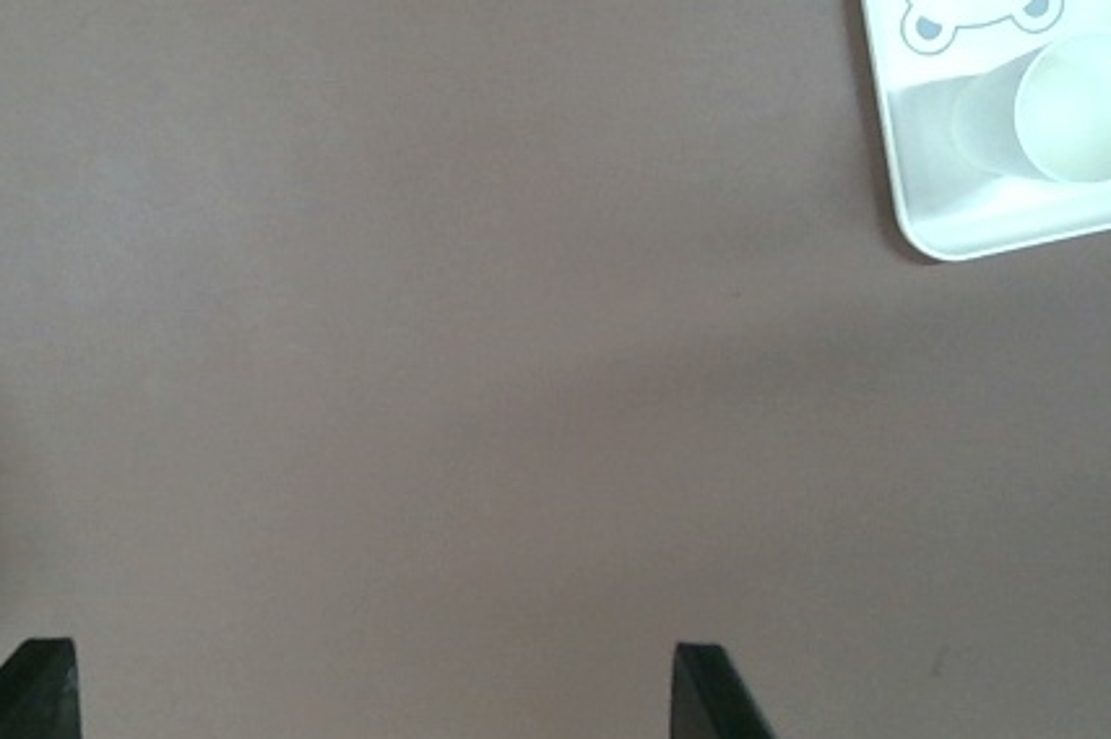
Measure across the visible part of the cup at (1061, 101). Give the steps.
True size ≈ 7.1 cm
Endpoints: (1061, 40), (1061, 180)
Size in the image = 180 - 40 = 140 px
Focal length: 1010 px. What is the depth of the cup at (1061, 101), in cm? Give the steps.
Depth = focal length · true size / size in the image = 1010 · 7.1 / 140 = 51.2 cm
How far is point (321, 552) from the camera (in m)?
0.592
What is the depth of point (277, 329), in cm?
57.8
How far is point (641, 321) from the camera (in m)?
0.580
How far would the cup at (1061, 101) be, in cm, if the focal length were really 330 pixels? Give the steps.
Depth = focal length · true size / size in the image = 330 · 7.1 / 140 = 16.7 cm
